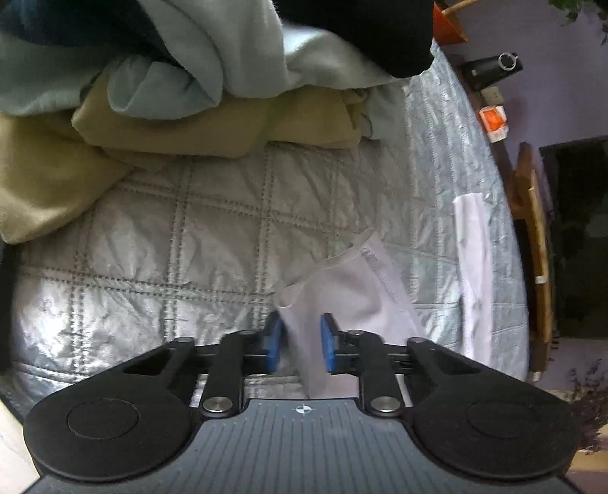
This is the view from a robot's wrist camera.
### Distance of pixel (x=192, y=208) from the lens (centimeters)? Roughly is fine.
approximately 11 centimeters

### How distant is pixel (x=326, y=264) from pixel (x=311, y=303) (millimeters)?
approximately 26 millimeters

